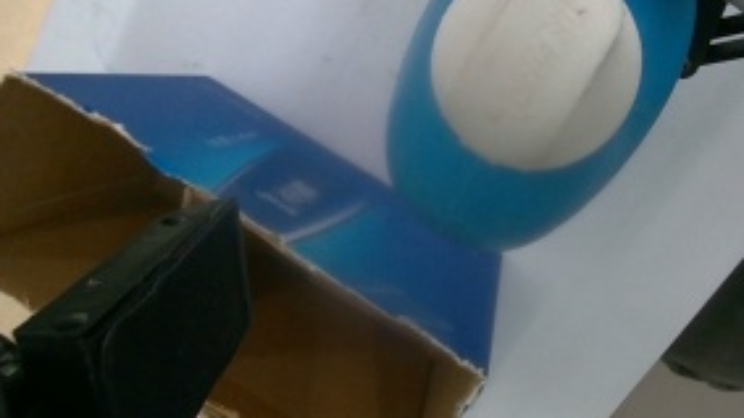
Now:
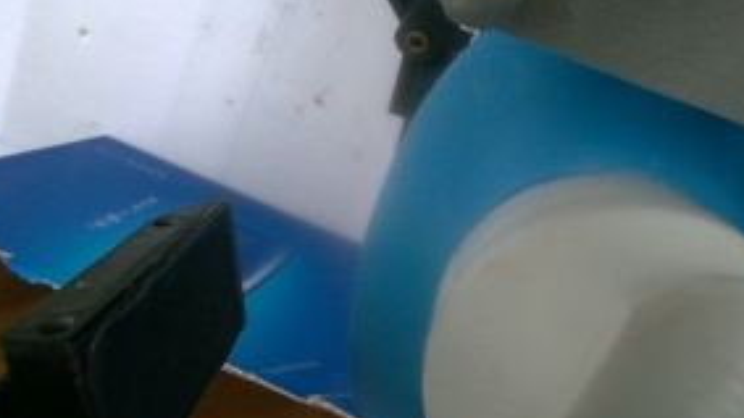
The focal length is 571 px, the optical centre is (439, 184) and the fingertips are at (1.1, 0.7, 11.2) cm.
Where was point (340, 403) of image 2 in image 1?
[424, 327]
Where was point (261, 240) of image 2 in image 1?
[341, 187]
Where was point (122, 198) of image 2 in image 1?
[228, 127]
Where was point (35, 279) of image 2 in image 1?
[169, 174]
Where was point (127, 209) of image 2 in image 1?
[234, 136]
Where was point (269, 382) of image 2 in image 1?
[364, 297]
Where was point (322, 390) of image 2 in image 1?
[407, 313]
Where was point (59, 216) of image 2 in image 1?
[181, 130]
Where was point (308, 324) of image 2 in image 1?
[391, 261]
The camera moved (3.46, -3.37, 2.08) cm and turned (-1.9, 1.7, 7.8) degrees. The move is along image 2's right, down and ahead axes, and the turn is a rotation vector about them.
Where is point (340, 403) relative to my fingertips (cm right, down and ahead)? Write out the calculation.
In image 1: (424, 327)
Lens distortion: small
With the camera's turn undone = (424, 327) rotated by (1.9, -1.7, -7.8) degrees = (425, 309)
Parallax in y = 309 - 403 = -94 px
Pixels from centre = 309 - 184 = 125 px
Depth = (focal length · move down - pixels from centre · move ahead) / parallax = (571 · (-3.37) - 125 · 2.08) / (-94) = (-1924.27 - 260) / (-94) = -2184.27 / (-94) = 23.2 cm
Right of the camera = (x - centre x) · depth / focal length = (340 - 439) · 23.2 / 571 = -4.0 cm
Down from the camera = (y - centre y) · depth / focal length = (403 - 184) · 23.2 / 571 = 8.9 cm
Offset = (right, down, depth) - fingertips = (-4.0, 8.9, 23.2) - (1.1, 0.7, 11.2) = (-5.1, 8.2, 12.0) cm
Between the fingers? no
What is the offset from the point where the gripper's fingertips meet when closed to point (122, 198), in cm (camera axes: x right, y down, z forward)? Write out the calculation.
In image 1: (228, 127)
Lens distortion: small
With the camera's turn undone = (228, 127) rotated by (1.9, -1.7, -7.8) degrees = (201, 138)
Parallax in x = 201 - 122 = 79 px
Pixels from centre = 201 - 439 = -238 px
Depth = (focal length · move right - pixels from centre · move ahead) / parallax = (571 · 3.46 - (-238) · 2.08) / 79 = (1975.66 - (-495.04)) / 79 = 2470.7 / 79 = 31.3 cm
Right of the camera ≈ -17.5 cm
Down from the camera ≈ 0.8 cm
Offset = (right, down, depth) - fingertips = (-17.5, 0.8, 31.3) - (1.1, 0.7, 11.2) = (-18.6, 0.1, 20.1) cm
Between the fingers? no
